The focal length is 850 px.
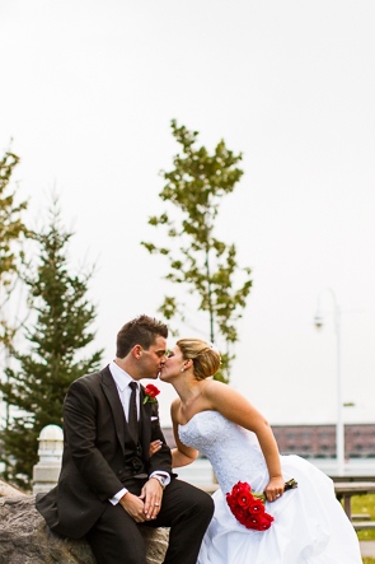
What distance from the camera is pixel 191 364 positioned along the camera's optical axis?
6.03 metres

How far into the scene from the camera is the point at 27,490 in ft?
58.1

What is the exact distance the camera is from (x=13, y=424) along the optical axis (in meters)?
18.9

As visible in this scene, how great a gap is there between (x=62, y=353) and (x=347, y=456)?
31.4 m

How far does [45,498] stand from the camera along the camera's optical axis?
552 cm

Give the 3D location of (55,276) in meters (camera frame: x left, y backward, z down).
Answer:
(2.98, -19.24, -0.11)

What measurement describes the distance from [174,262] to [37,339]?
3572 mm

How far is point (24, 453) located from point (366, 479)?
7736mm

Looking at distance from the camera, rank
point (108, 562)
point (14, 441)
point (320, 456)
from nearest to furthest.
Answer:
1. point (108, 562)
2. point (14, 441)
3. point (320, 456)

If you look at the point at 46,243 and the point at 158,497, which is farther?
the point at 46,243

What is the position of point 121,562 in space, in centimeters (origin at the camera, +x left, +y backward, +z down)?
(41, -517, 173)

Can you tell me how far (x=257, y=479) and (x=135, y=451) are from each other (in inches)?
35.5

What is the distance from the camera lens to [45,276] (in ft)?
62.7

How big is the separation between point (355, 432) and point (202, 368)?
46.0 m

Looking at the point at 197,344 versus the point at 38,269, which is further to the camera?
the point at 38,269

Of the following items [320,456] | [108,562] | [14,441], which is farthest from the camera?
[320,456]

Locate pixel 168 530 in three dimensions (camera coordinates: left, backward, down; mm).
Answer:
(144, -6330, 1874)

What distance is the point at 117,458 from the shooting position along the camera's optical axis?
5636 millimetres

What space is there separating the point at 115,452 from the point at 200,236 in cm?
1433

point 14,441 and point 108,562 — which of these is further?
point 14,441

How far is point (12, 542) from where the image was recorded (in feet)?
17.3

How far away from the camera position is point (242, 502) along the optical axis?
560cm

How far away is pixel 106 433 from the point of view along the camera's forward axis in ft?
18.4
